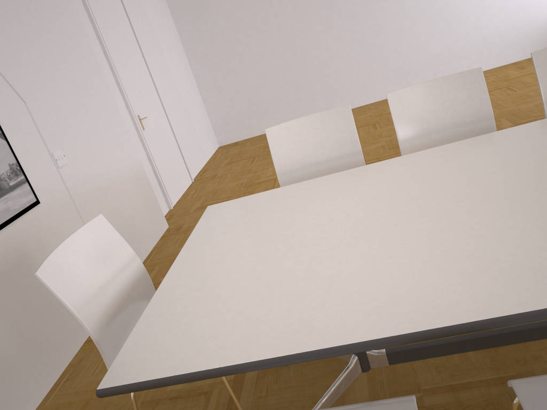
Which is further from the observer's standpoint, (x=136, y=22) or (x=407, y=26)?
(x=407, y=26)

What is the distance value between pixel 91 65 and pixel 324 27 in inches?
142

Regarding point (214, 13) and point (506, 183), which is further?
point (214, 13)

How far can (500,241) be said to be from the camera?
4.13 ft

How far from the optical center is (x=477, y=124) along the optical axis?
2.37m

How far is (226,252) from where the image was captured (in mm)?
1736

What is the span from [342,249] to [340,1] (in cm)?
560

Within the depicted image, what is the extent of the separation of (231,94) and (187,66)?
722 mm

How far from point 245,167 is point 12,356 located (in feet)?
11.7

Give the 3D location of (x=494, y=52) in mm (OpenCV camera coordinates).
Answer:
(2960, -1911, 6346)

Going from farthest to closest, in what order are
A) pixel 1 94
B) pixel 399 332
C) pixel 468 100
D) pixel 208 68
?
pixel 208 68, pixel 1 94, pixel 468 100, pixel 399 332

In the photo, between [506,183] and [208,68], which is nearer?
[506,183]

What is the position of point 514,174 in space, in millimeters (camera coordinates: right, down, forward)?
(814, -70, 1599)

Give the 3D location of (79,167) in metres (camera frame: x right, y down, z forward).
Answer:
(-1.37, -0.19, 3.35)

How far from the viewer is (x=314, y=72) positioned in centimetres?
669

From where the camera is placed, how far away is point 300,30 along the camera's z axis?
6505 millimetres

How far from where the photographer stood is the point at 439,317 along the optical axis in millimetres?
1056

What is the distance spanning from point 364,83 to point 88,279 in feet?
18.5

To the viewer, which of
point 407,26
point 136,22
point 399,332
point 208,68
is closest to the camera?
point 399,332

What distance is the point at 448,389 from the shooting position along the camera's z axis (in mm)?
1767

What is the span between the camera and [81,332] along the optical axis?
295 centimetres

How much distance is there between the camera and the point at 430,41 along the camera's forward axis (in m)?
6.38

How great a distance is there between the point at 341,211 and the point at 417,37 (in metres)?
5.38
